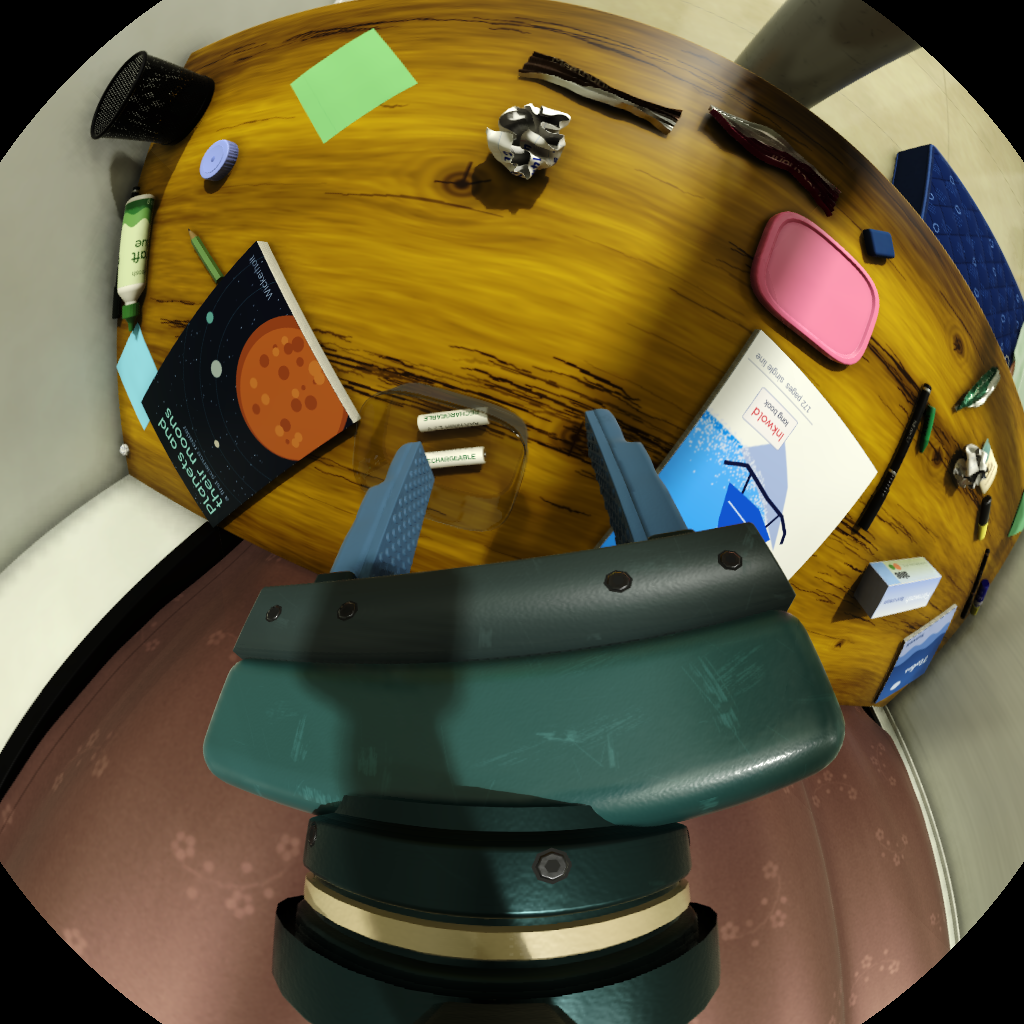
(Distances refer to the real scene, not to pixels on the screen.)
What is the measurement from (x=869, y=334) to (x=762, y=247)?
102 millimetres

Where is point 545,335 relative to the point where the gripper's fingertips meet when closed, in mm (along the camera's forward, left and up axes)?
(46, -22, 73)

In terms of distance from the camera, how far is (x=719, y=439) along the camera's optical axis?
0.205 metres

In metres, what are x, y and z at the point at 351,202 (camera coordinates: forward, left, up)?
(0.159, 0.099, 0.191)

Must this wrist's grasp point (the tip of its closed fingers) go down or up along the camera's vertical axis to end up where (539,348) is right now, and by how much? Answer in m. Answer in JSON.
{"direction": "up", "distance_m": 0.067}

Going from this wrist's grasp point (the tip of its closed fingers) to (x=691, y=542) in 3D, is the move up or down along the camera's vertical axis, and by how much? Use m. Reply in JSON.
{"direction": "down", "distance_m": 0.032}

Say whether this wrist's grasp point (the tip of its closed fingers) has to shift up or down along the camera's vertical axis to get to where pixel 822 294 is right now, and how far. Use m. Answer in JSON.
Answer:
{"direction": "up", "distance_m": 0.108}

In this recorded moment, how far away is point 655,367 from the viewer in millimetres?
197

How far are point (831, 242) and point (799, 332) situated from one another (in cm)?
7.1

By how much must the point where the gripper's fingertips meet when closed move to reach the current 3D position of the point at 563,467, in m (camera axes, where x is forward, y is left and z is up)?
(0.085, -0.035, 0.001)

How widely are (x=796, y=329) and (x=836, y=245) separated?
0.072 m

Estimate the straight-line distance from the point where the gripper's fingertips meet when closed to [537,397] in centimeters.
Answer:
7.8

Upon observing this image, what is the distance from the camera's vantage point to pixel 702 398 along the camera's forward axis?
0.661ft

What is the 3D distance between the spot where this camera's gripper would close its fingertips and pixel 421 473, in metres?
0.036

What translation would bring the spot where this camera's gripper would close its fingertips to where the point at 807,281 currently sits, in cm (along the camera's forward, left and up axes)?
(-0.5, -18.2, 11.3)

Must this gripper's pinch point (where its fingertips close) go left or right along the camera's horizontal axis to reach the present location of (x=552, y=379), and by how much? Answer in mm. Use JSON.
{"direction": "right", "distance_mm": 26}

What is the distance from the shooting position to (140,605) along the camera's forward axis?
19.4 cm

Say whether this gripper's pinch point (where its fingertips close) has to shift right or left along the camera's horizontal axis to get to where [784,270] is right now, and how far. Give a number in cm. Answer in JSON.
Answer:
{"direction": "right", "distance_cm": 16.4}

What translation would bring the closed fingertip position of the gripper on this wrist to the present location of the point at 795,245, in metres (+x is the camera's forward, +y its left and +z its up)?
(-0.014, -0.172, 0.132)

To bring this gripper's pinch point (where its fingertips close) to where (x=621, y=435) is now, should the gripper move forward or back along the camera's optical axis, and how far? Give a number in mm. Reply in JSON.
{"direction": "back", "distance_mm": 28}
